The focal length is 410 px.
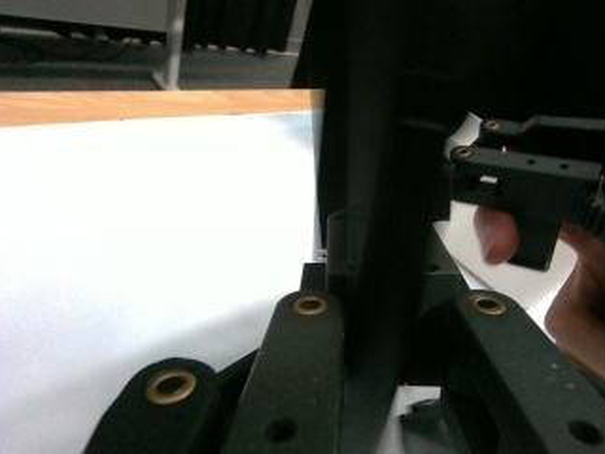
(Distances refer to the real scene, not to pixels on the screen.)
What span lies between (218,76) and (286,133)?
1.867m

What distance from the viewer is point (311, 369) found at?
59mm

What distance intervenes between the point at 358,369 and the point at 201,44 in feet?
8.169

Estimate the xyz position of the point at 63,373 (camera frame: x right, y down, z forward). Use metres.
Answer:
(-0.113, 0.070, 0.204)

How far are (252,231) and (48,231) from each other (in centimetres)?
13.1

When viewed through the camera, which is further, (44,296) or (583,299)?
(44,296)

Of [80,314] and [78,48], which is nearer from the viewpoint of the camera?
[80,314]

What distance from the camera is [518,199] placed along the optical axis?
5.44 inches

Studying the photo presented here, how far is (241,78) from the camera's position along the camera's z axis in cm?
222.6

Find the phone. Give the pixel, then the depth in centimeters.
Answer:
(380, 190), 6.0 centimeters

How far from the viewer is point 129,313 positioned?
239 mm

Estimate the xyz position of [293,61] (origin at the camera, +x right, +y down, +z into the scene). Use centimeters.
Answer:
(-5.0, -108.7, 270.7)

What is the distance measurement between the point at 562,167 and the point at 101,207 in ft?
0.923

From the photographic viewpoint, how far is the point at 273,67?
250.8 centimetres

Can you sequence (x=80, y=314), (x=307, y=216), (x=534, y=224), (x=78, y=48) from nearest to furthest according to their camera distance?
(x=534, y=224) < (x=80, y=314) < (x=307, y=216) < (x=78, y=48)

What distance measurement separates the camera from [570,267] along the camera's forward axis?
29.6cm

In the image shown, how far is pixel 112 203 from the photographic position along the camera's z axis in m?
0.303

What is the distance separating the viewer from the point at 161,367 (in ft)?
0.207
